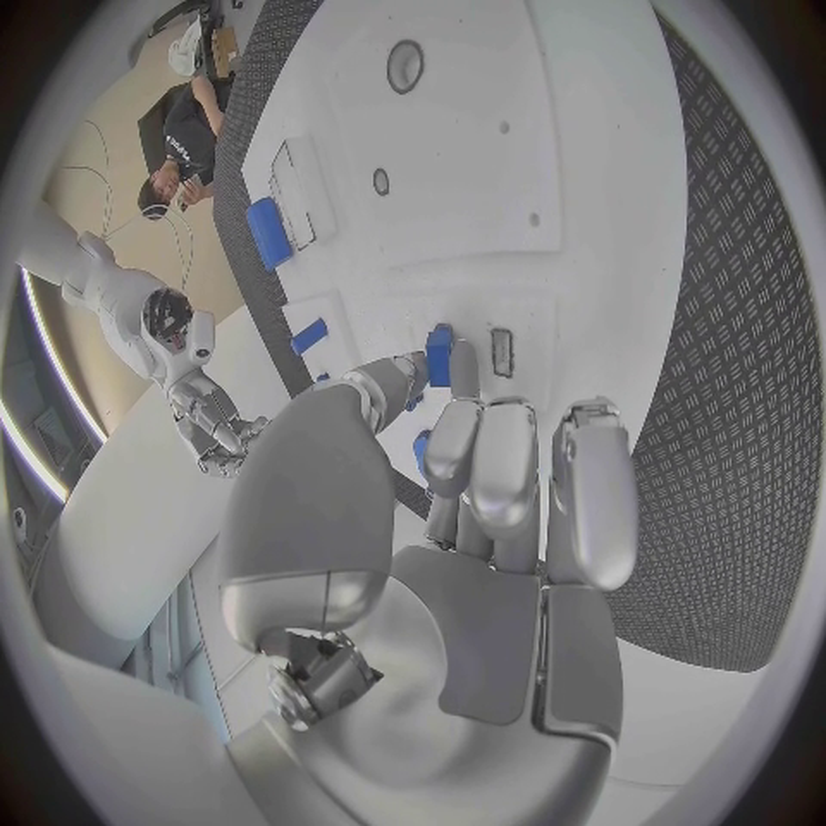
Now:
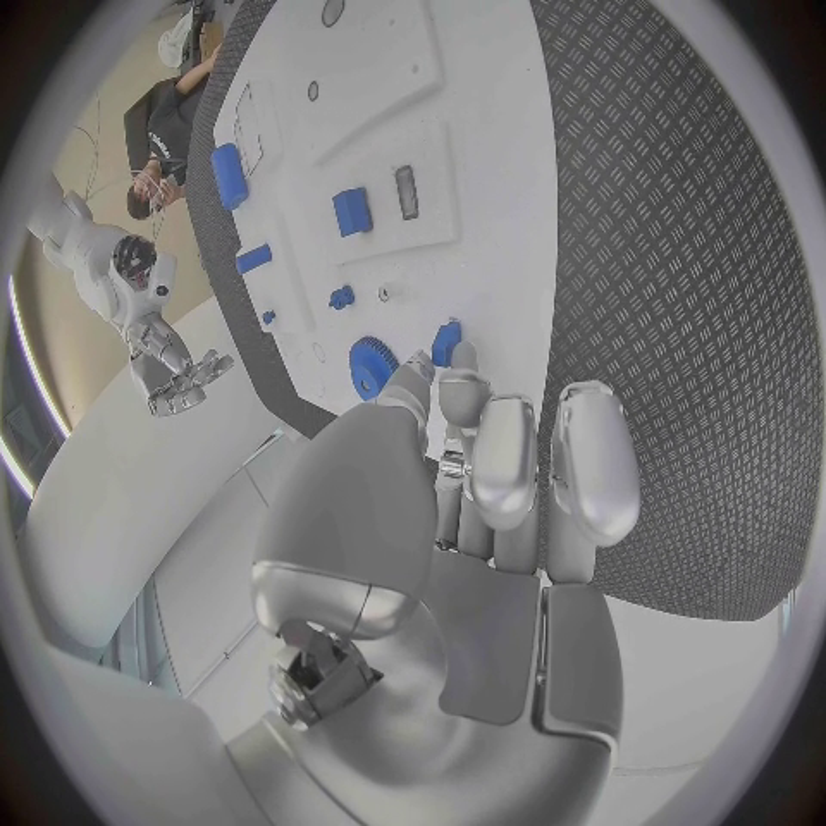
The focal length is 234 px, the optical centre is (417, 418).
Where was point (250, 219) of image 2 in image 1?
[297, 280]
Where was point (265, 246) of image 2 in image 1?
[319, 322]
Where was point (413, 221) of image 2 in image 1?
[506, 383]
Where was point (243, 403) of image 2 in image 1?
[278, 408]
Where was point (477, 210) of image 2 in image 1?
[571, 392]
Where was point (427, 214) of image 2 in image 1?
[522, 383]
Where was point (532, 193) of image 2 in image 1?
[625, 397]
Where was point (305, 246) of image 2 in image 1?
[369, 337]
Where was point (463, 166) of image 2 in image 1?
[566, 349]
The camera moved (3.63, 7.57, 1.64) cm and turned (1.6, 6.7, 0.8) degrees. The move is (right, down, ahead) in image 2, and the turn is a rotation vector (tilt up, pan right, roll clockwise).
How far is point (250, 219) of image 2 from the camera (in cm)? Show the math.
Match in image 1: (297, 280)
Lens distortion: too large to triangulate
Estimated depth ≈ 20.7 cm
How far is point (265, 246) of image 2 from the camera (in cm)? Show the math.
Match in image 1: (319, 322)
Lens distortion: too large to triangulate
Estimated depth ≈ 18.9 cm
